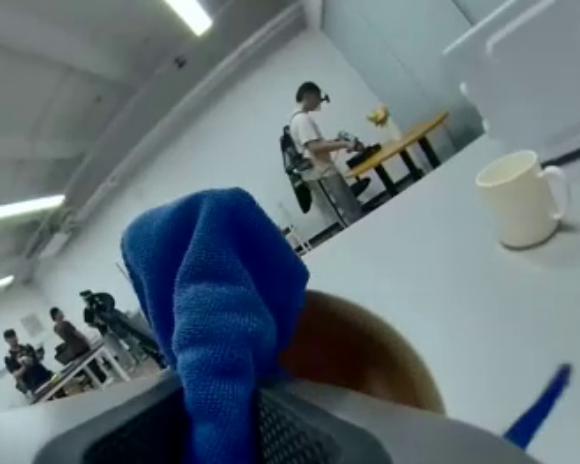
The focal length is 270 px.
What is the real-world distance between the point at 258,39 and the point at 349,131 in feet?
5.626

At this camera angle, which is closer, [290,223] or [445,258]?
[445,258]

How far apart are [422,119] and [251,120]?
2220mm

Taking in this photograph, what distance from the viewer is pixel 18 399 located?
2.717 m

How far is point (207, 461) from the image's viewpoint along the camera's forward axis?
0.070 metres

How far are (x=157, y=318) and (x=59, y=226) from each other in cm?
553.7

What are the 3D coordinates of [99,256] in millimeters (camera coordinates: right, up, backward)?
(-3663, -485, -4310)

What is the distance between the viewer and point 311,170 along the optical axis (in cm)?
255.5

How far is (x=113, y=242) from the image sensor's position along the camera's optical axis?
4.236m

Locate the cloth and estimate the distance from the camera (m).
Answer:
(219, 297), 0.091 m

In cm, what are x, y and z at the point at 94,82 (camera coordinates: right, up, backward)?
(-243.9, 204.3, -261.5)

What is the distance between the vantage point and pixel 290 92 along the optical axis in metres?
3.584

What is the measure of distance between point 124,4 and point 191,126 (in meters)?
1.975

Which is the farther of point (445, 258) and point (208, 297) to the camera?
point (445, 258)

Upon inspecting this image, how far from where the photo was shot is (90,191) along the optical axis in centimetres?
360.3

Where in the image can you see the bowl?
[362,353]

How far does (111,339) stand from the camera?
279.1cm

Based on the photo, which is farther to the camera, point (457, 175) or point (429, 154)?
point (429, 154)

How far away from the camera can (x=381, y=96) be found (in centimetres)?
327.6
